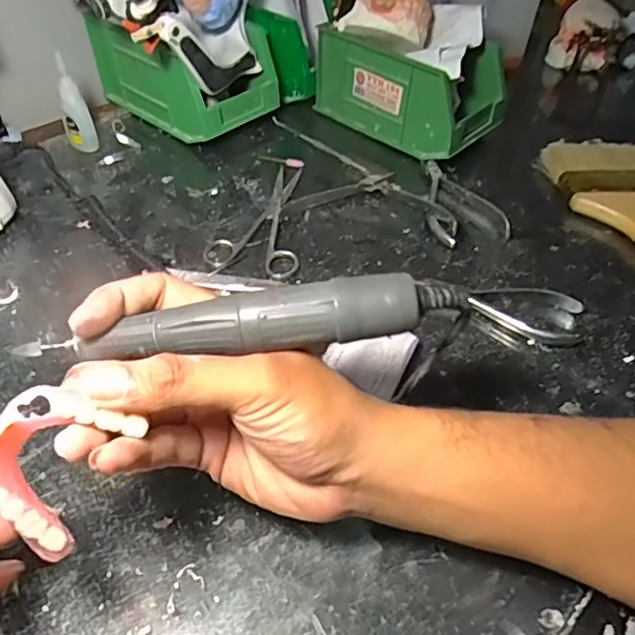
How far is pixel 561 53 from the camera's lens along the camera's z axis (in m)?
0.70

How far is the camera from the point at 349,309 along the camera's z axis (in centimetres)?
23.0

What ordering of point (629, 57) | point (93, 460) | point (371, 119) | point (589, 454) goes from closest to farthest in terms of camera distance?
point (93, 460)
point (589, 454)
point (371, 119)
point (629, 57)

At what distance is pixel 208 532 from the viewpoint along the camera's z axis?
28.9cm

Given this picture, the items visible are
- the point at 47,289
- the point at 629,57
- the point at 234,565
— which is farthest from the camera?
the point at 629,57

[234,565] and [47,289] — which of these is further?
[47,289]

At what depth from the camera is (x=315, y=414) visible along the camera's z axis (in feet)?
0.73

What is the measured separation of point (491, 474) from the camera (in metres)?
0.24

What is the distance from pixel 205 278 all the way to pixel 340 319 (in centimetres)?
20.6

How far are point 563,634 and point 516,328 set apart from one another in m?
0.19

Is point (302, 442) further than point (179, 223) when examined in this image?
No

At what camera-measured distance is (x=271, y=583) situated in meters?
0.27

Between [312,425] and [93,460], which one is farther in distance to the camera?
[312,425]

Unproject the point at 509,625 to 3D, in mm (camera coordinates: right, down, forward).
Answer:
(91, 145, 265)

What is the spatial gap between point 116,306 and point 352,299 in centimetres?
9.9

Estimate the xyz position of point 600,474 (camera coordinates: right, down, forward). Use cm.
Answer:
(12.2, 6.8, 24.1)

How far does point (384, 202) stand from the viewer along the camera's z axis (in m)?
0.49

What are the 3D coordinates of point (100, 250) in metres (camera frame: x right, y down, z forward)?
(-0.168, -0.052, 0.435)

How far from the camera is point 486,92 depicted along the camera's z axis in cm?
55.9

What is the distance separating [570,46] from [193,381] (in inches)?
27.54

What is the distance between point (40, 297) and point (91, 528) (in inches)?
7.24

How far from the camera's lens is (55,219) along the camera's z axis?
0.46m
